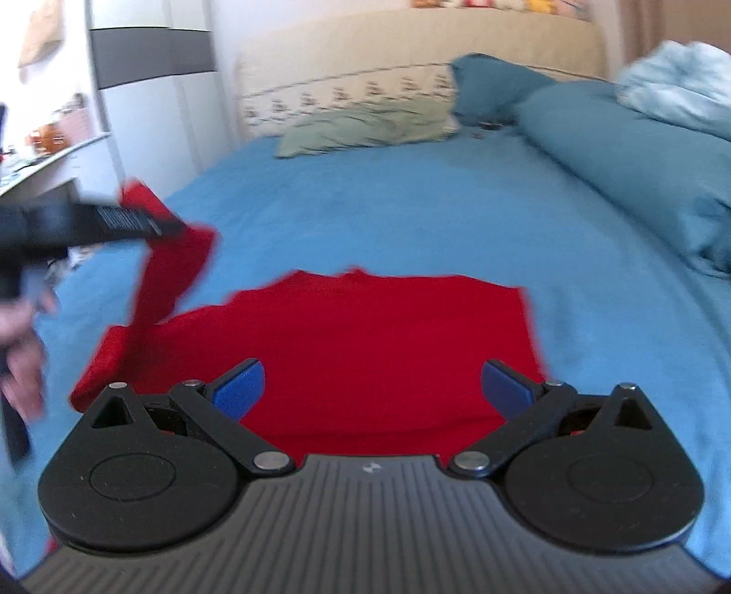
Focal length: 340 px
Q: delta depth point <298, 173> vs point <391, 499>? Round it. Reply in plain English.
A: The front-to-back separation from point <391, 499> back to point <298, 173> is 89 cm.
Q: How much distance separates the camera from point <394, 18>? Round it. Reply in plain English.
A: In camera coordinates, point <394, 18> has a depth of 118 cm.
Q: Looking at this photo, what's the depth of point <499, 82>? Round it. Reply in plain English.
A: The distance between the camera and point <499, 82> comes out to 113 cm.
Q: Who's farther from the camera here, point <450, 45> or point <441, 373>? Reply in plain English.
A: Between point <450, 45> and point <441, 373>, the object deeper in the scene is point <450, 45>.
